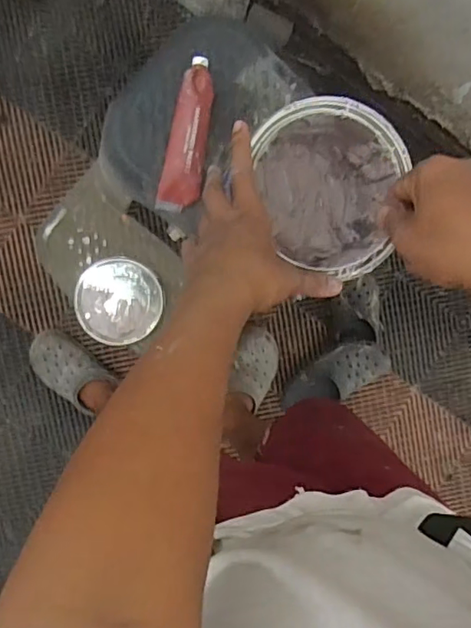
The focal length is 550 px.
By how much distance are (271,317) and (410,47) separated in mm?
644

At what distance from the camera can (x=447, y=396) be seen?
53.86 inches

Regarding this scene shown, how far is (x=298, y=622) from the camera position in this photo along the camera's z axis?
31.0cm

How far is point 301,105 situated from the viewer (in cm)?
49.9

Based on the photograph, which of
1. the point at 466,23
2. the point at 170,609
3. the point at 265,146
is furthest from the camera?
the point at 466,23

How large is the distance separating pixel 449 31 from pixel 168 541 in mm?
1096

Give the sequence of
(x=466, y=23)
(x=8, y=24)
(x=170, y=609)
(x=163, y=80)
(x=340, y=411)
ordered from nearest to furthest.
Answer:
(x=170, y=609)
(x=163, y=80)
(x=340, y=411)
(x=466, y=23)
(x=8, y=24)

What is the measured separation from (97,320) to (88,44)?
0.653 metres

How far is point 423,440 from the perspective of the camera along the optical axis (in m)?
1.383

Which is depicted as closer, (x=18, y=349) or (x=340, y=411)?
(x=340, y=411)

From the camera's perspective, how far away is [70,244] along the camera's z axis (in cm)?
95.0

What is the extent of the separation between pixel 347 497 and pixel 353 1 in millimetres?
1028

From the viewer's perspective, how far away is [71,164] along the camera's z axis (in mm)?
1233

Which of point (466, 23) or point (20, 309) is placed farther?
point (20, 309)

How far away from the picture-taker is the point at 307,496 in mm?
497

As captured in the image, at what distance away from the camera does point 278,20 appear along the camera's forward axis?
4.429ft

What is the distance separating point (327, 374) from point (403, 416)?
0.261 meters

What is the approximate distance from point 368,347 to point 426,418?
0.288 metres

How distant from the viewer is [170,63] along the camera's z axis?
25.62 inches

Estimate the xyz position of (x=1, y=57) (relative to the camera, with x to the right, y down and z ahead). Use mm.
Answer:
(-500, -549, 1172)

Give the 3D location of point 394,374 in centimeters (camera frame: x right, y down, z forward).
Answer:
(38.9, 14.8, 135.8)

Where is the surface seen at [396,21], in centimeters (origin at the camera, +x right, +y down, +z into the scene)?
(32.2, -58.2, 110.8)
